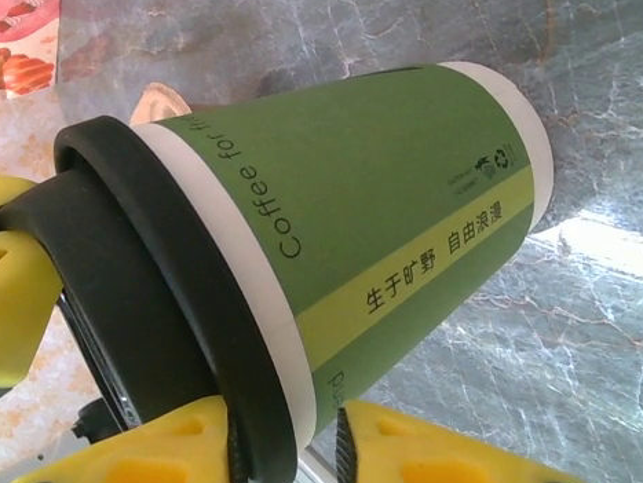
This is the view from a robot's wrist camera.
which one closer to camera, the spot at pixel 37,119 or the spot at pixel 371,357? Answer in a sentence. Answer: The spot at pixel 371,357 sits closer.
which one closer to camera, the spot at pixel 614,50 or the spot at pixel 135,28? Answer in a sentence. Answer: The spot at pixel 614,50 sits closer.
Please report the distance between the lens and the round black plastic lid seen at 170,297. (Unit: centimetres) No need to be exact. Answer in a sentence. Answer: It's about 9 centimetres away.
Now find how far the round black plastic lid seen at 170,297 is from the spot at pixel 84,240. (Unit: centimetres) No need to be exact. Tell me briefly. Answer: Somewhere around 2 centimetres.
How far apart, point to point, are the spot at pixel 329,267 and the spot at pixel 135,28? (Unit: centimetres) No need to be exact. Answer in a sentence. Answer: My estimate is 31 centimetres.
